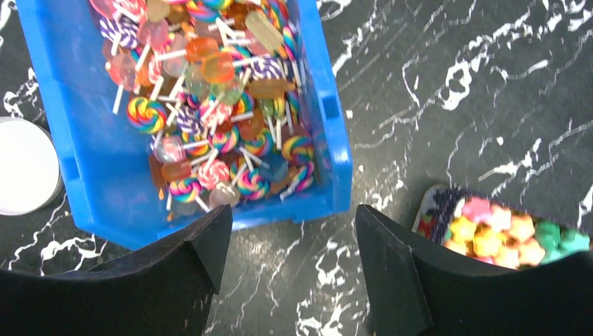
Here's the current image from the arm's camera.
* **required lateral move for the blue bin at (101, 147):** left
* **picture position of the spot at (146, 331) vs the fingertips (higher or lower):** lower
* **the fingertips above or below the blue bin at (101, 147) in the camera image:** below
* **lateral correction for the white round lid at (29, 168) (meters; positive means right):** -0.235
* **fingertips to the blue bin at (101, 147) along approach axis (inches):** 1.8
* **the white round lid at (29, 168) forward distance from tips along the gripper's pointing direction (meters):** 0.095
